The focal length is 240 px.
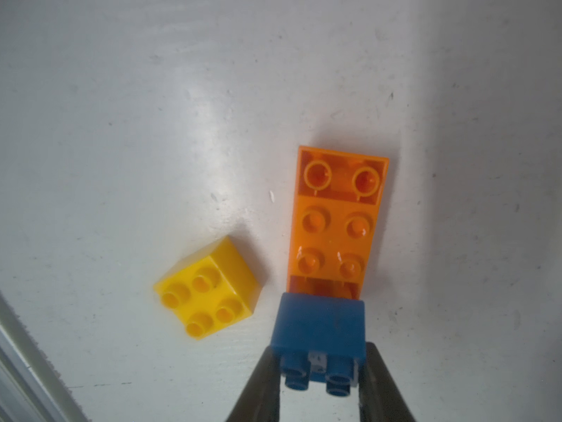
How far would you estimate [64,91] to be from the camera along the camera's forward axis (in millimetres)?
99

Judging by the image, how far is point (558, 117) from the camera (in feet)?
0.282

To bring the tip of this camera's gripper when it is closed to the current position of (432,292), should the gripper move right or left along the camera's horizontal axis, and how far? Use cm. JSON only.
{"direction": "right", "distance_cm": 6.5}

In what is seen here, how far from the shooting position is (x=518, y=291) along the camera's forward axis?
10.9 cm

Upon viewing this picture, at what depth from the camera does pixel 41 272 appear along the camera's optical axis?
0.417ft

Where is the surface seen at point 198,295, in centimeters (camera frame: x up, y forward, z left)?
(-3.4, 10.2, 3.5)

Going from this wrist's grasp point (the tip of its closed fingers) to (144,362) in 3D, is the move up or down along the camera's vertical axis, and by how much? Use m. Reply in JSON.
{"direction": "down", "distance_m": 0.030}

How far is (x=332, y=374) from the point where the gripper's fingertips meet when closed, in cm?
2.0

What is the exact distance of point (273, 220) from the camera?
4.26 inches

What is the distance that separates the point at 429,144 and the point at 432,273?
0.189ft

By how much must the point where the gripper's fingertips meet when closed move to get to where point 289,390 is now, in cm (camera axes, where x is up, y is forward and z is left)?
(-4.8, 4.8, 0.6)

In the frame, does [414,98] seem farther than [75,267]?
No

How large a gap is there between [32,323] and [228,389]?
115mm

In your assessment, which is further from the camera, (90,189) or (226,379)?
(226,379)

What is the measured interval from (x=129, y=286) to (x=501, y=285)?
188 millimetres

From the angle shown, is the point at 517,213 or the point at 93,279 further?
the point at 93,279

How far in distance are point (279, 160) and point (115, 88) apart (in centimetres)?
6.8

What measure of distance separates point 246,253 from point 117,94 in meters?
0.079

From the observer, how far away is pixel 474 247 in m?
0.104

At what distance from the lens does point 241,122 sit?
3.80 inches

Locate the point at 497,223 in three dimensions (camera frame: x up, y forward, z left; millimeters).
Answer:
(-5, 100, -98)

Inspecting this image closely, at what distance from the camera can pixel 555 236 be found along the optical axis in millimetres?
100

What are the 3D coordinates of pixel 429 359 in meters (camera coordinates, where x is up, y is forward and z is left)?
(-0.078, 0.126, -0.084)

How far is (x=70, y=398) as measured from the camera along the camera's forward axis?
0.516 ft

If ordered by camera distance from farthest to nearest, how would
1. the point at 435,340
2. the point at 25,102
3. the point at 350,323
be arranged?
the point at 435,340 → the point at 25,102 → the point at 350,323

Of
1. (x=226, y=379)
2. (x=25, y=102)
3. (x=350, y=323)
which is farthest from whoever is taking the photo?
(x=226, y=379)

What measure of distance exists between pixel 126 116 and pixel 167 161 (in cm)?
2.1
